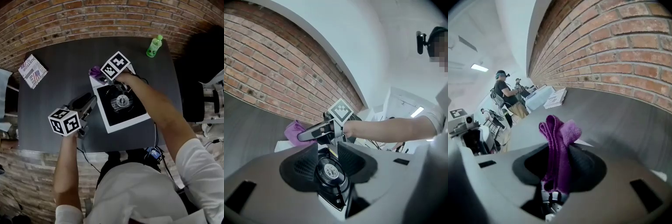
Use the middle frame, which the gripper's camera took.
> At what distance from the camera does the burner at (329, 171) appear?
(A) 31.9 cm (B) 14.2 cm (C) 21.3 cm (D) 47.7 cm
(C)
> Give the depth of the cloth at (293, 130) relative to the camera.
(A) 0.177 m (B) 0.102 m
(A)
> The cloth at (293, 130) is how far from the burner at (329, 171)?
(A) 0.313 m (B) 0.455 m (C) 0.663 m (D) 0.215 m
(D)
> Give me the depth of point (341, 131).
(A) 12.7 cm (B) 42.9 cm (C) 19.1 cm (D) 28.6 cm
(C)
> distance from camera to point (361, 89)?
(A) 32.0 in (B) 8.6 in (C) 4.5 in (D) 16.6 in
(A)
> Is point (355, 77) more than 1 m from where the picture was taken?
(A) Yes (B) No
(B)
